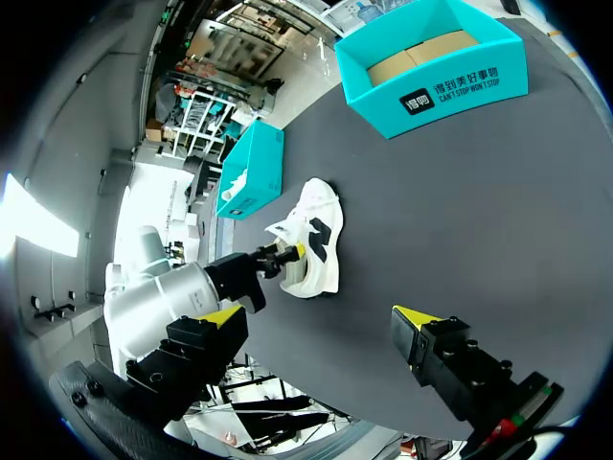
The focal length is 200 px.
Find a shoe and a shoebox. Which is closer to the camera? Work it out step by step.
Shoe: at (311, 227), depth: about 43.4 cm
Shoebox: at (256, 153), depth: about 63.6 cm
Compare the depths: 43.4 < 63.6
Answer: shoe
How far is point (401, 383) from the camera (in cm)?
29.5
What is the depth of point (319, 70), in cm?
208.5
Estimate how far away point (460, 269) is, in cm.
26.6
